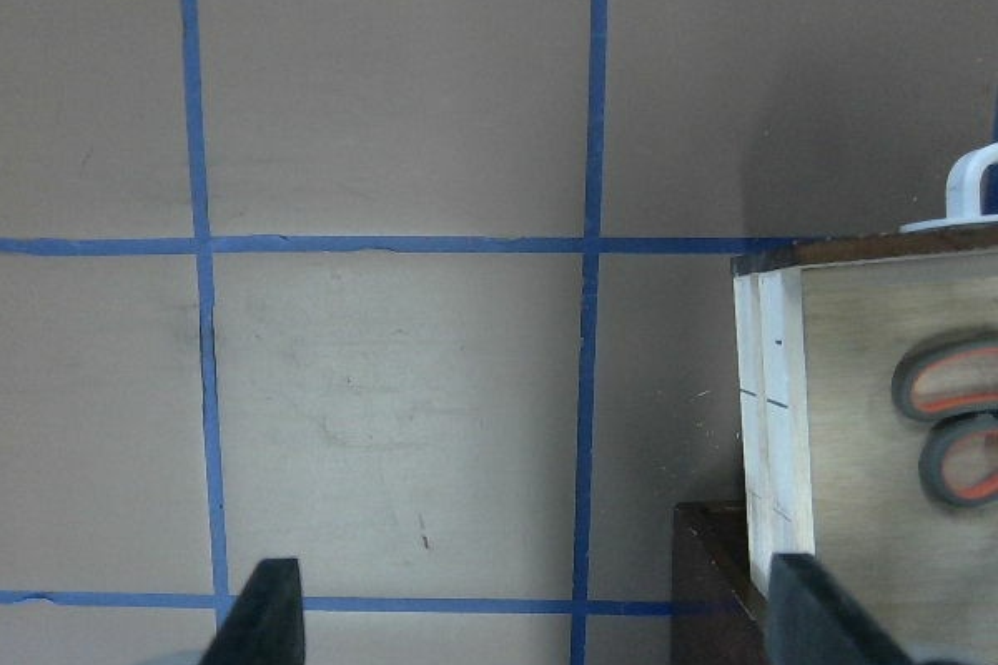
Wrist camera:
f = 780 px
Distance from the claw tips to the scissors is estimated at 296 millimetres.
